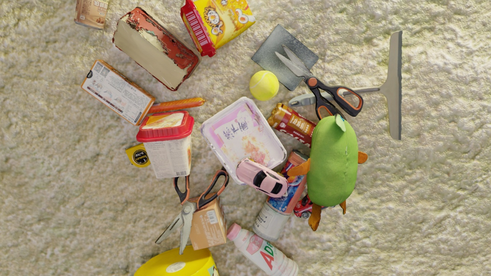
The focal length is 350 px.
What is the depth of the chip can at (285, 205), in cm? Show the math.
Edges: (305, 155), (262, 238)
True size across the line of sight: about 22.0 cm
Apparent size = sqrt((305 - 262)^2 + (238 - 155)^2) = 93 px
Depth = focal length * true size / apparent size = 350 * 22.0 / 93 = 82.8 cm
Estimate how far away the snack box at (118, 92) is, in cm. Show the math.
Edges: (88, 71), (147, 113)
True size across the line of sight: about 15.9 cm
Apparent size = sqrt((147 - 88)^2 + (113 - 71)^2) = 72 px
Depth = focal length * true size / apparent size = 350 * 15.9 / 72 = 77.3 cm
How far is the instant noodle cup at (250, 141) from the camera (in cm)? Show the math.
Edges: (229, 105), (272, 169)
True size across the line of sight: about 17.6 cm
Apparent size = sqrt((272 - 229)^2 + (169 - 105)^2) = 77 px
Depth = focal length * true size / apparent size = 350 * 17.6 / 77 = 80.0 cm
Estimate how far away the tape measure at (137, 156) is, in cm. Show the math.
Edges: (134, 145), (142, 167)
True size across the line of sight: about 5.4 cm
Apparent size = sqrt((142 - 134)^2 + (167 - 145)^2) = 23 px
Depth = focal length * true size / apparent size = 350 * 5.4 / 23 = 82.2 cm
